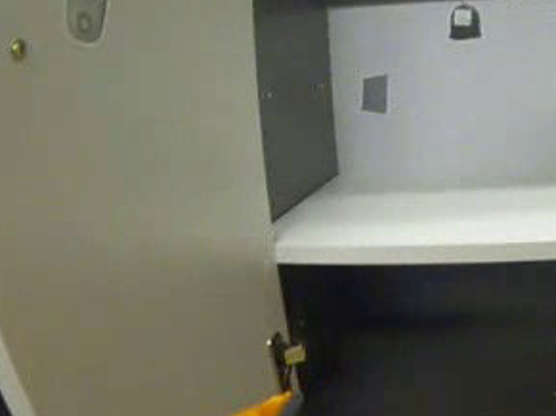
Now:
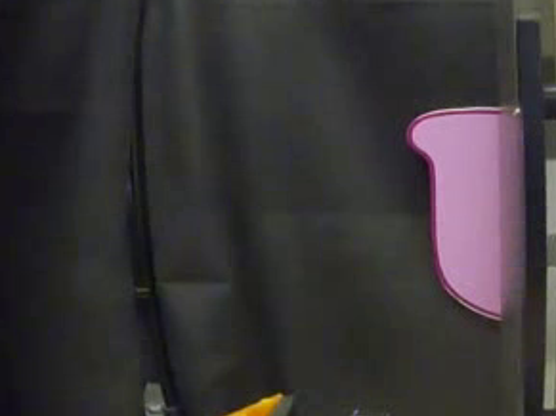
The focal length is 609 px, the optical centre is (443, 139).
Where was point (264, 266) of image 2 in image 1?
hidden
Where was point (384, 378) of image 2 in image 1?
hidden
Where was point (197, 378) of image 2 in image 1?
hidden
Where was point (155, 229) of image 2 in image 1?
hidden
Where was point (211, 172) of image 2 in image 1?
hidden
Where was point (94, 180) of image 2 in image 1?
out of view
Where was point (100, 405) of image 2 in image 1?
out of view
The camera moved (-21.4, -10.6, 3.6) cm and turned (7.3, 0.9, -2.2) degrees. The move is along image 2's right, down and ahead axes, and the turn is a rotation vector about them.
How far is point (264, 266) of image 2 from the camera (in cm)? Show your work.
Match in image 1: hidden, so can't triangulate
Depth by eye ≈ 68.4 cm
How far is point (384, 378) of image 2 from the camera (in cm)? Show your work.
Match in image 1: hidden, so can't triangulate
Depth by eye ≈ 70.1 cm
